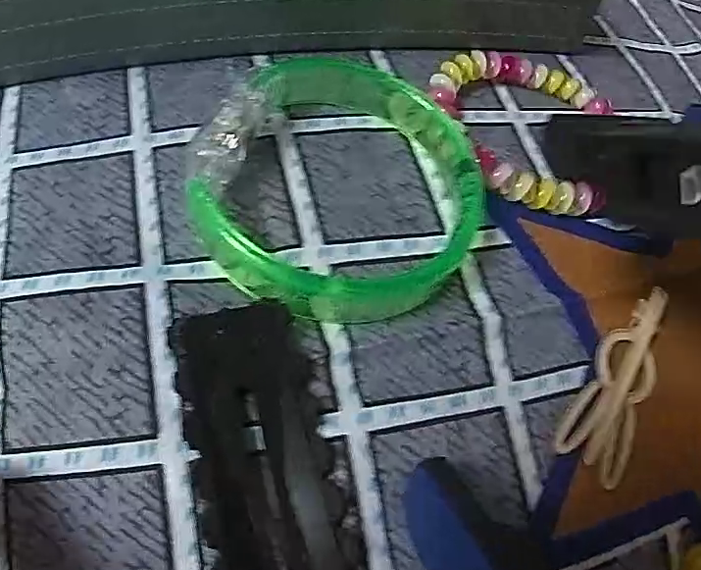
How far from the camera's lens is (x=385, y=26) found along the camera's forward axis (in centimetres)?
18.5

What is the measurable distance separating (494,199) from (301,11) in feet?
0.260

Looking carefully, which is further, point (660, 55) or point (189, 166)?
point (660, 55)

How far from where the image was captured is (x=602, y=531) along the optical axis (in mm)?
129

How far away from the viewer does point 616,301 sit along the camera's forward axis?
0.162 m

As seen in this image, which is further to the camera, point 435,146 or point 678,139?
point 435,146

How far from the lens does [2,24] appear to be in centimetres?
13.8

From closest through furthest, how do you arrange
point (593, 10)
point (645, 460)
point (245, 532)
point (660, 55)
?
point (245, 532), point (645, 460), point (593, 10), point (660, 55)

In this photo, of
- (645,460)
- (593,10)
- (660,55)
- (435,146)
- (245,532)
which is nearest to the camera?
(245,532)

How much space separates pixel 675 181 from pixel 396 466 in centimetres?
8.6

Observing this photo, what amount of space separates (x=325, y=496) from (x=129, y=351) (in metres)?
0.053

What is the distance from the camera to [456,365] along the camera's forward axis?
5.61 inches

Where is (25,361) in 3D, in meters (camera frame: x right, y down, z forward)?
(-0.071, 0.017, 0.119)

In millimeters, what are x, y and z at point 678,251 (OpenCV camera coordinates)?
(109, -11, 178)

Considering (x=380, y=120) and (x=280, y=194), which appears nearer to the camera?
(x=280, y=194)

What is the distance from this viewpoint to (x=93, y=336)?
12.6cm

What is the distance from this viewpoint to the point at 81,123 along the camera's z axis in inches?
6.13

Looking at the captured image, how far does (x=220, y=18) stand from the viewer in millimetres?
164

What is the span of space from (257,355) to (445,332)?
0.151ft

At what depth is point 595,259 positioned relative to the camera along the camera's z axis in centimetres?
16.7

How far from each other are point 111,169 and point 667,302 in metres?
0.165

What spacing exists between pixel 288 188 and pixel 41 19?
0.282 ft

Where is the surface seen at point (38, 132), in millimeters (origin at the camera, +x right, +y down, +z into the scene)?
(-87, -45, 152)
